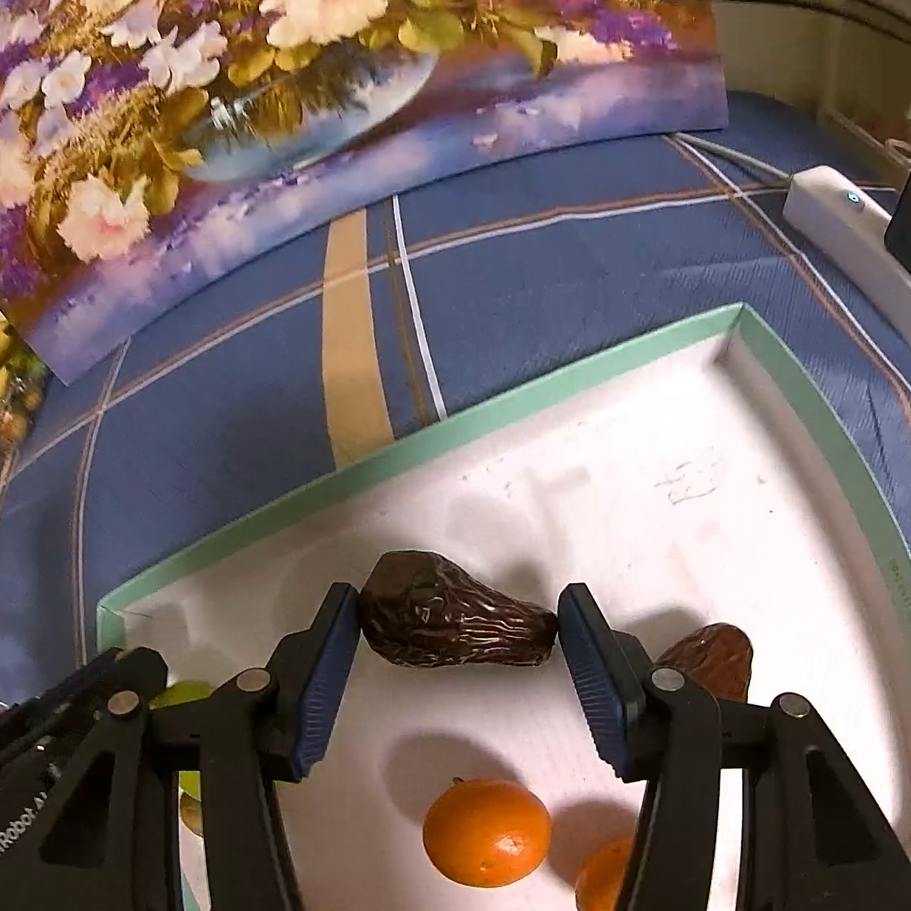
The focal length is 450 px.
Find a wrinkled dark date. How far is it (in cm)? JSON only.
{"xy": [421, 610], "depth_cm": 10.9}
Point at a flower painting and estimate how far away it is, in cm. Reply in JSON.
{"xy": [286, 111], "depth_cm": 18.2}
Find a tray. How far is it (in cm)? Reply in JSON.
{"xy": [680, 471], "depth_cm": 13.6}
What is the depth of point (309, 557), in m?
0.16
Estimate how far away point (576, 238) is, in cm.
18.7
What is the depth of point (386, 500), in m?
0.15
